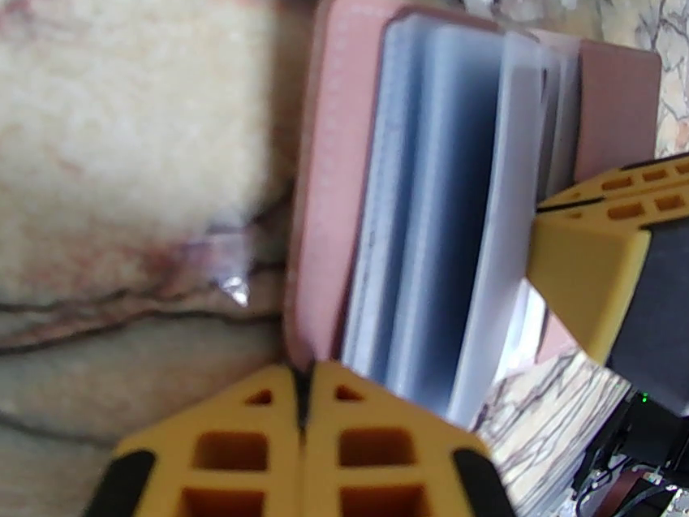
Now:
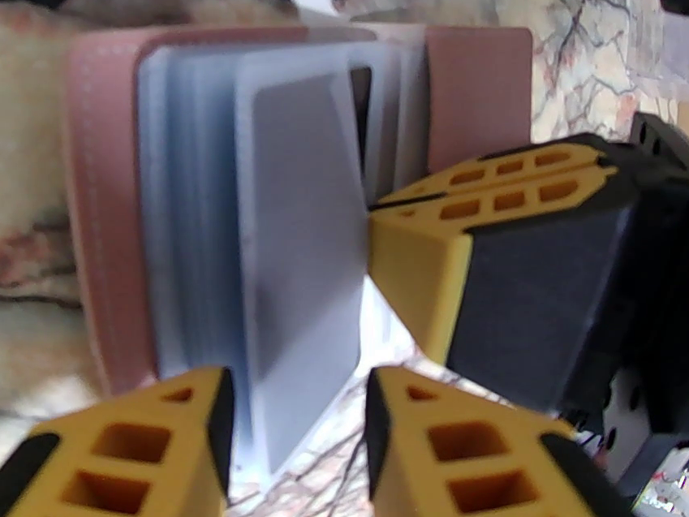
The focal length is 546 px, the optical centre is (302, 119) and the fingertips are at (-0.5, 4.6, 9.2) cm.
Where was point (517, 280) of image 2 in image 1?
[682, 274]
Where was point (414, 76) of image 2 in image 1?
[569, 86]
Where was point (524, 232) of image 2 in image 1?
out of view
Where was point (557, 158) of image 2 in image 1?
out of view
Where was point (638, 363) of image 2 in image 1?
out of view
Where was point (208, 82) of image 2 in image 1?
[449, 56]
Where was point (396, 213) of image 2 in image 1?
[562, 215]
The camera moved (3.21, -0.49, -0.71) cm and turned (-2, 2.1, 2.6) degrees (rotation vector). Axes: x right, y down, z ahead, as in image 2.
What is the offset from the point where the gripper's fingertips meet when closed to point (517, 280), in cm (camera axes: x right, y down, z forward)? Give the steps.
Same point in image 1: (682, 274)
Lens distortion: too large to triangulate
Depth by eye ≈ 10.2 cm
Right of the camera ≈ 4.5 cm
Down from the camera ≈ 3.3 cm
From the fingertips = (right, down, depth) - fingertips = (4.5, 3.3, 10.2) - (-0.5, 4.6, 9.2) = (5.0, -1.3, 1.0) cm
If I closed now, would that point be between the fingertips? no
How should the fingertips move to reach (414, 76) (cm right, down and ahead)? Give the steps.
Same point in image 1: (569, 86)
Lens distortion: too large to triangulate
Depth by eye ≈ 14.3 cm
Right of the camera = (x - centre x) · depth / focal length = (414 - 302) · 14.3 / 546 = 2.9 cm
Down from the camera = (y - centre y) · depth / focal length = (76 - 119) · 14.3 / 546 = -1.1 cm
From the fingertips = (right, down, depth) - fingertips = (2.9, -1.1, 14.3) - (-0.5, 4.6, 9.2) = (3.4, -5.7, 5.1) cm
If I closed now, would that point be between the fingertips? no
